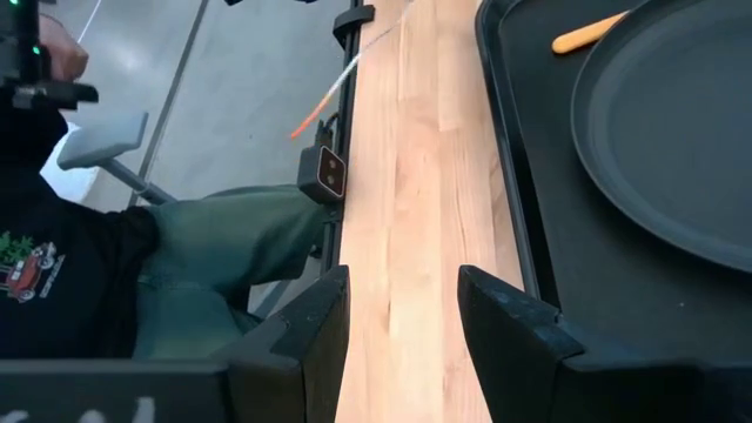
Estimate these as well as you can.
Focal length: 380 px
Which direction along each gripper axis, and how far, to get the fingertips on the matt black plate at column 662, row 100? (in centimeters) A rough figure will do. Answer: 22 cm to the right, then 4 cm up, then 22 cm forward
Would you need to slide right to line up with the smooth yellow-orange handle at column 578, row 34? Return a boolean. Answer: True
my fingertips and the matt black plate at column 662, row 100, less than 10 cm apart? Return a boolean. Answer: False
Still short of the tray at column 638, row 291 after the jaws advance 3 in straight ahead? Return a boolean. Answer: True
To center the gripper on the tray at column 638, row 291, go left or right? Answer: Right
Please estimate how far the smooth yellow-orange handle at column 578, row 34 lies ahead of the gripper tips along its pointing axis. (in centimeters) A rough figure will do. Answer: Approx. 29 cm
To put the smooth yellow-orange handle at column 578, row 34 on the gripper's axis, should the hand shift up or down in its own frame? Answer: Up
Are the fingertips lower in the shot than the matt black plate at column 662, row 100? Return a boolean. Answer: True
